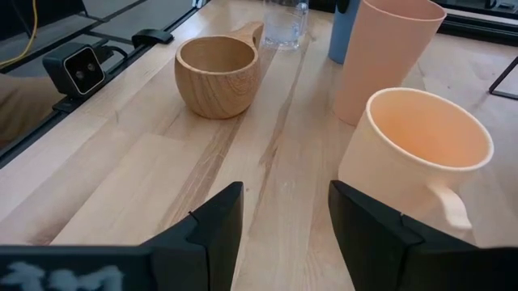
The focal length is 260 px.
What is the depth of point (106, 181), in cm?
23.2
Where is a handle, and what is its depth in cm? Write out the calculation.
Position in the image: (452, 204)
Edges: (439, 183), (464, 229)
Size in the image = √((464 − 439)² + (229 − 183)²) = 52 px
Physical size ≈ 2.9 cm
Depth = focal length × physical size / size in the image = 260 × 2.9 / 52 = 14.5 cm
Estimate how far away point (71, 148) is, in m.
0.255
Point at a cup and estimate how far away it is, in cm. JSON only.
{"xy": [396, 23], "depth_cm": 22.1}
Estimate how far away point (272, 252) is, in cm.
20.2
